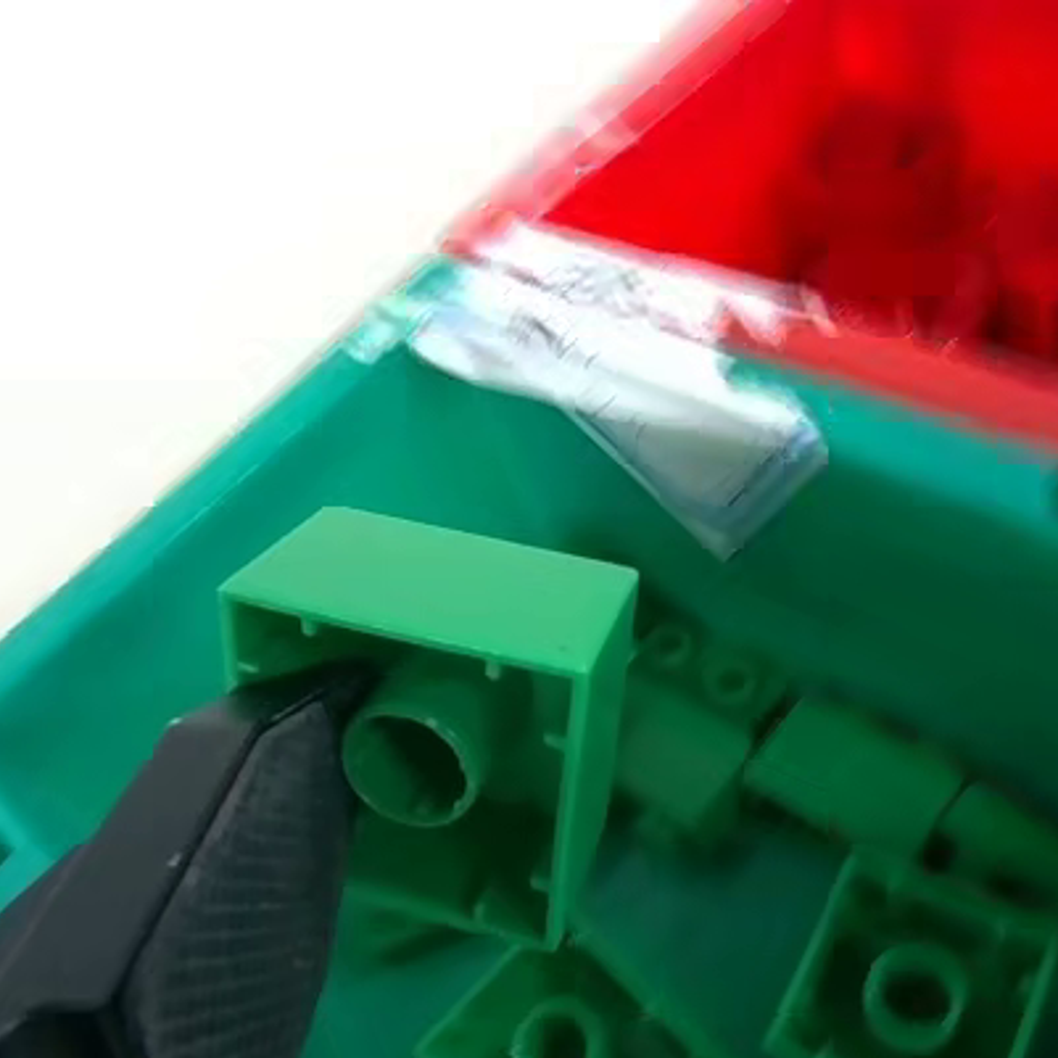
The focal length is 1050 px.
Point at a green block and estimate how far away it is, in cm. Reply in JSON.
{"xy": [481, 745], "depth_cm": 9.5}
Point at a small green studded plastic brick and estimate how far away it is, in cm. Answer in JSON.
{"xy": [914, 1003], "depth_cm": 14.1}
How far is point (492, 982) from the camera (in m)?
0.153
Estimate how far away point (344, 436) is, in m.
0.168
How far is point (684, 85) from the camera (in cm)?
19.3
